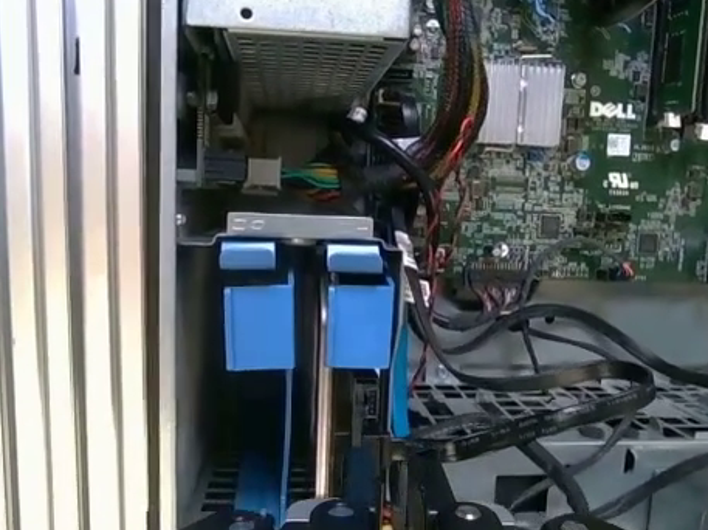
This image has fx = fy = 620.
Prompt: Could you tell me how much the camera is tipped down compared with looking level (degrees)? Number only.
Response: 82

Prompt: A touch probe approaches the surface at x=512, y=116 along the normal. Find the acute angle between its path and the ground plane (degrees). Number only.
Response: 87

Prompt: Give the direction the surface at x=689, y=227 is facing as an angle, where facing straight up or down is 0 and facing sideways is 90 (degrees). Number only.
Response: 5

